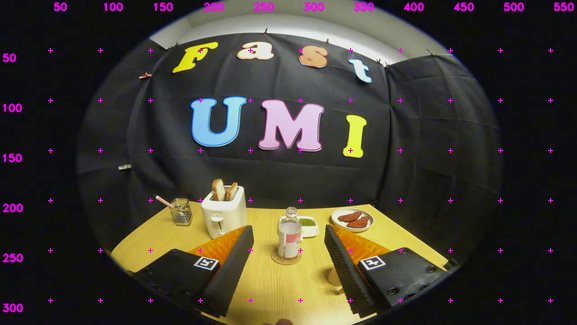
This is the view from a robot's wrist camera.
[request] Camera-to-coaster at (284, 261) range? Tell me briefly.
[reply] Around 33.8 centimetres.
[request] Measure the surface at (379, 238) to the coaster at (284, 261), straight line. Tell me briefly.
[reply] Approximately 38.4 centimetres.
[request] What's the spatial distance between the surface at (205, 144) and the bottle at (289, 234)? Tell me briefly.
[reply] 64.2 centimetres or so.
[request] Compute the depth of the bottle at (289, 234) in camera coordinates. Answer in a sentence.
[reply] The depth is 32.2 centimetres.
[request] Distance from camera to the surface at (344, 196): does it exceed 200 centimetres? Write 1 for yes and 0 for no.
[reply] 0
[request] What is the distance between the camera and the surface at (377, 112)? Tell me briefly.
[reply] 90.5 centimetres.
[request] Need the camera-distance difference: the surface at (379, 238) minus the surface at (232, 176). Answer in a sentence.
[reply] My estimate is -27.7 centimetres.
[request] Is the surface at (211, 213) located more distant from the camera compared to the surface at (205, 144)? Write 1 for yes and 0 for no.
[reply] 0
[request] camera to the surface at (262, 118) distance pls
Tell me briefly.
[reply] 71.5 centimetres from the camera.
